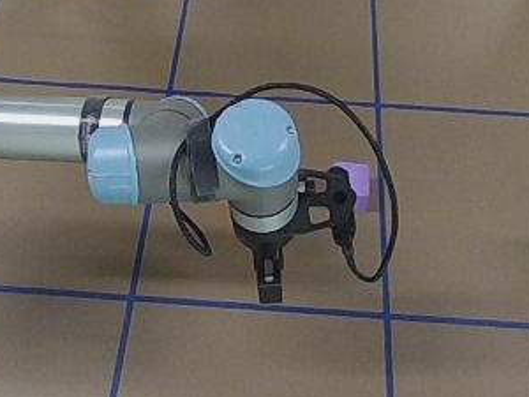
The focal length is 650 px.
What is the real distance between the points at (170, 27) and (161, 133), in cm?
77.9
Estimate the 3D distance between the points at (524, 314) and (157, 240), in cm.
59.0
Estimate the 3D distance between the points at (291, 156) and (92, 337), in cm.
58.4
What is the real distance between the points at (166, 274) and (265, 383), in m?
0.23
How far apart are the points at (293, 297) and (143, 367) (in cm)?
24.8
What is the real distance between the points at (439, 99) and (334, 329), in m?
0.49
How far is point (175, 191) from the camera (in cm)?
59.0
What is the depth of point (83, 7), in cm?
137.1
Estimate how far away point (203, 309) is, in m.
1.01
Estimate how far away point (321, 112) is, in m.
1.22
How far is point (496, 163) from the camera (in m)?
1.16
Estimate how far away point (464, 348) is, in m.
0.98
